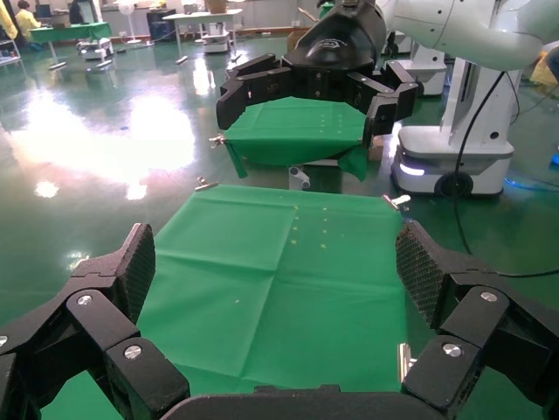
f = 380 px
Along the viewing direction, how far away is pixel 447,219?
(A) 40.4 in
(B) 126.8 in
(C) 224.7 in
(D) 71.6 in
D
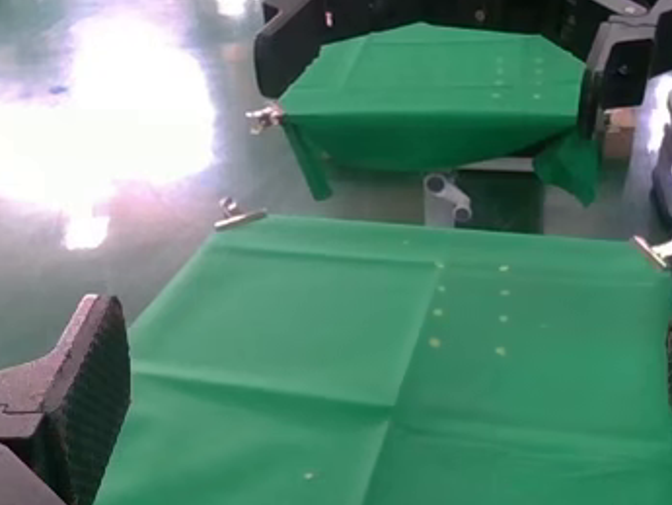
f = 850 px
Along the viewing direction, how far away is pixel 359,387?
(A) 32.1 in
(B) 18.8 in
A
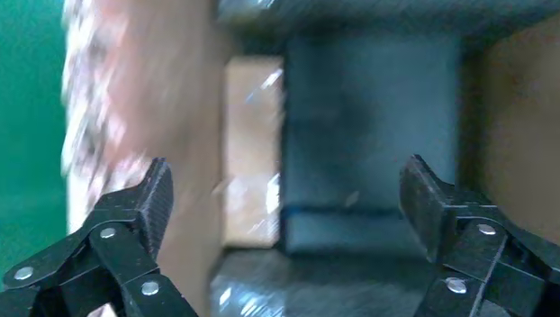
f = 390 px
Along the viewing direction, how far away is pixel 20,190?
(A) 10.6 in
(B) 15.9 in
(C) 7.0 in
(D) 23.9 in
B
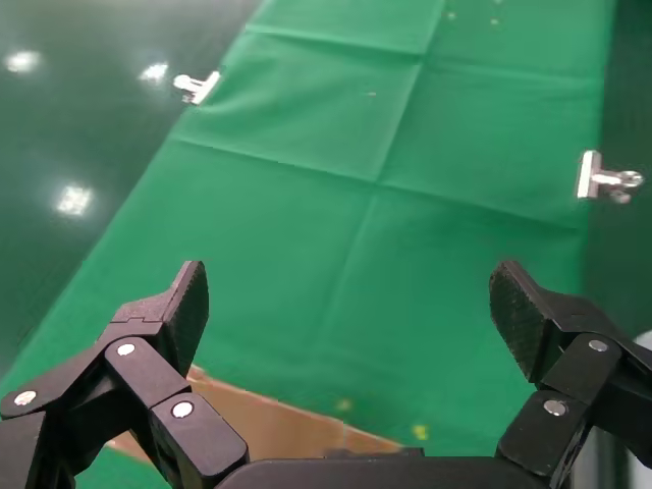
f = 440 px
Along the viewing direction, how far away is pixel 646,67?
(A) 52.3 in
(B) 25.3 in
B
